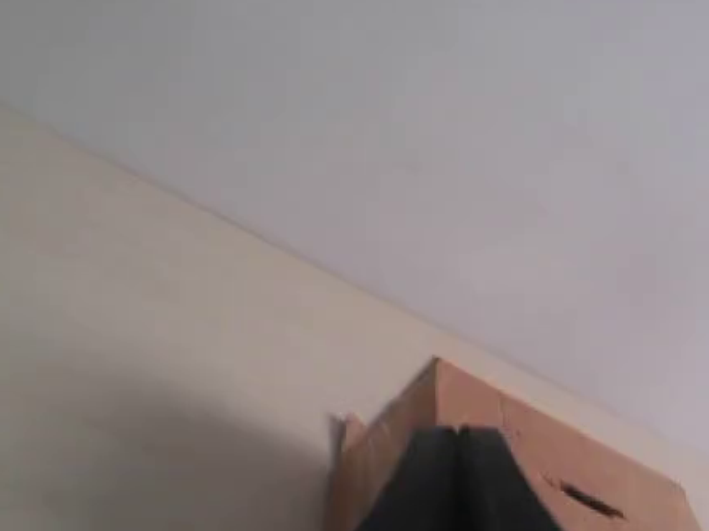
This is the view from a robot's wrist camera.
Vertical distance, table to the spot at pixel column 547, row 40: 0.265 metres
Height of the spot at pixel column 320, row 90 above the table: 0.136 metres
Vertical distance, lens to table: 0.306 metres
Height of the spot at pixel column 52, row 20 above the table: 0.078 metres
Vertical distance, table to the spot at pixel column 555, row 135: 0.206 metres
